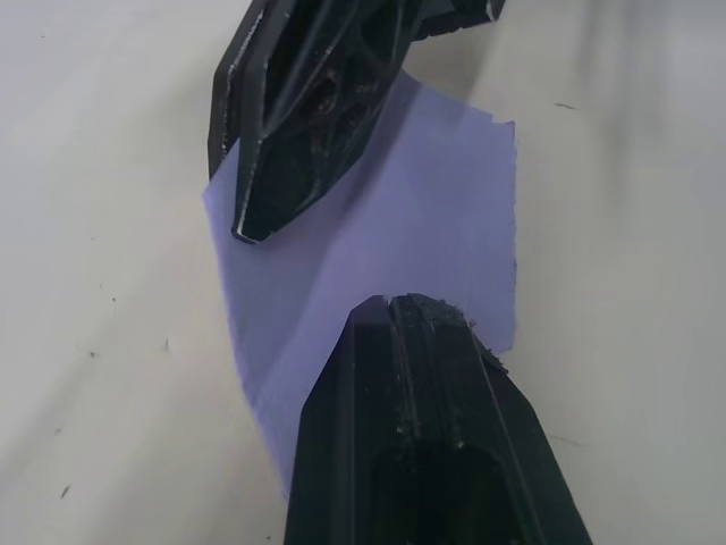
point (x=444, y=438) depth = 55 millimeters
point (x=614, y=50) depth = 156 millimeters
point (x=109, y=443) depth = 92 millimeters
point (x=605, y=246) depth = 112 millimeters
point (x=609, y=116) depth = 138 millimeters
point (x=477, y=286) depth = 106 millimeters
